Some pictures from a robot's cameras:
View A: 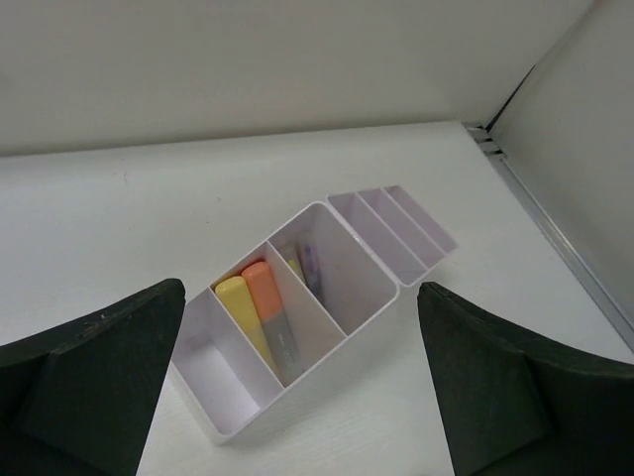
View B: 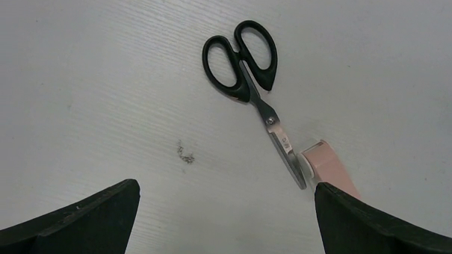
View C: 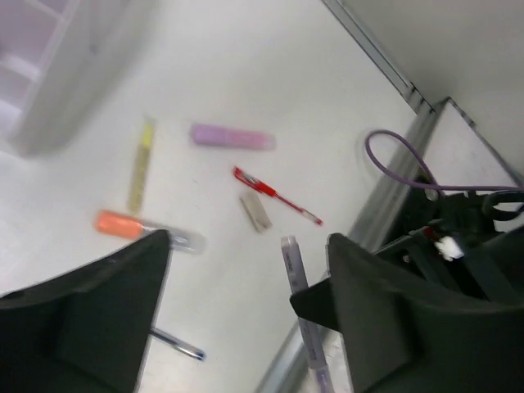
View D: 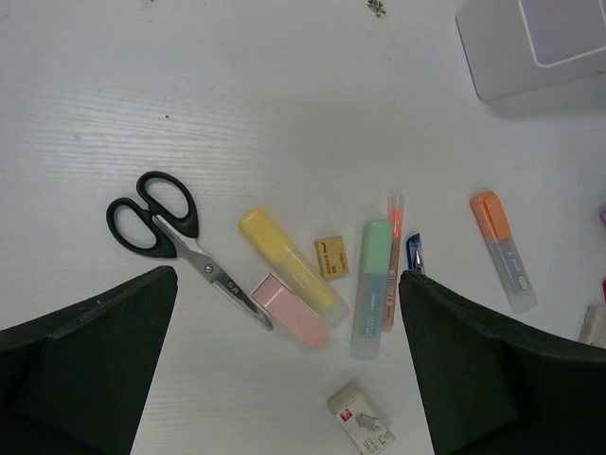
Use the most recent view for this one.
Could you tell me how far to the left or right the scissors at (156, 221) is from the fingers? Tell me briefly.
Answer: My estimate is 10.4 centimeters to the left.
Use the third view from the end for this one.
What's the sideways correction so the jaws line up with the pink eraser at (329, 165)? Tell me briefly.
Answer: 8.2 centimeters to the right to line up with the pink eraser at (329, 165).
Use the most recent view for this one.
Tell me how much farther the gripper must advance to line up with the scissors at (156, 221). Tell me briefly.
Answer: Roughly 10.4 centimeters ahead of the tips.
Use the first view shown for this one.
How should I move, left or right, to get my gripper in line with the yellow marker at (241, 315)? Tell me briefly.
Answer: I'm going with left.
